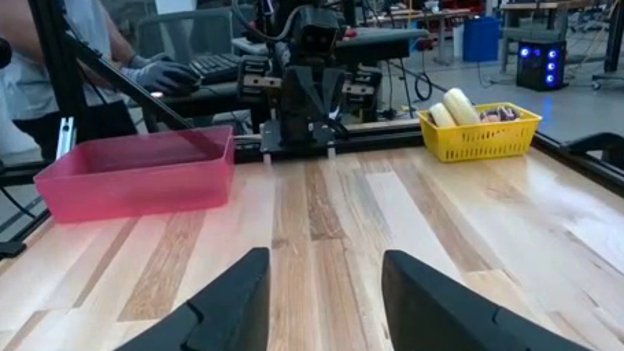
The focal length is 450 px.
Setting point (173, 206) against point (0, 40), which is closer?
point (173, 206)

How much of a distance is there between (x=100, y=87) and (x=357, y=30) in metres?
0.77

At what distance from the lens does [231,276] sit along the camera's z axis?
0.09 m

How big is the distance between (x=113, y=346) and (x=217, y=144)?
0.43 metres

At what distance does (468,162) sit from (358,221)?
24.6 centimetres

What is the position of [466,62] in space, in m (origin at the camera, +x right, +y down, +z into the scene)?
(1.607, -1.175, 4.792)

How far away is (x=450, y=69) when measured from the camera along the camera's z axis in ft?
15.31

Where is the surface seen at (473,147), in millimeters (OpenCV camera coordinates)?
(236, -41, 671)

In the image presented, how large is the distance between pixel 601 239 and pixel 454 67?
457.3cm

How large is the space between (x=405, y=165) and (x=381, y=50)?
1.975 feet

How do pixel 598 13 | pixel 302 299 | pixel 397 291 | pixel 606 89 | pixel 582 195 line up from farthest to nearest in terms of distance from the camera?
pixel 598 13, pixel 606 89, pixel 582 195, pixel 302 299, pixel 397 291

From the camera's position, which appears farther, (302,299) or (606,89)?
(606,89)

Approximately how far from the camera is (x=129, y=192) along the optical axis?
57.2 cm

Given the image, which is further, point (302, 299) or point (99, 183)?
point (99, 183)

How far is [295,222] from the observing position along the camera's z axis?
0.53 m

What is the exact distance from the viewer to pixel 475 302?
78 mm

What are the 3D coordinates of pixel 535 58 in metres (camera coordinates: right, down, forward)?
(1.995, -1.046, 4.143)

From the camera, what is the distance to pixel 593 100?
3814 millimetres

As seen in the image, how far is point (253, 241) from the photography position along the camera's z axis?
0.50 meters

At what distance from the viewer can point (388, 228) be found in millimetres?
505

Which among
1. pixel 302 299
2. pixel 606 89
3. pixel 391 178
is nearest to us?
pixel 302 299

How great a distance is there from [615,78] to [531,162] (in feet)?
13.67

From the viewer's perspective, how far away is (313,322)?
360 mm
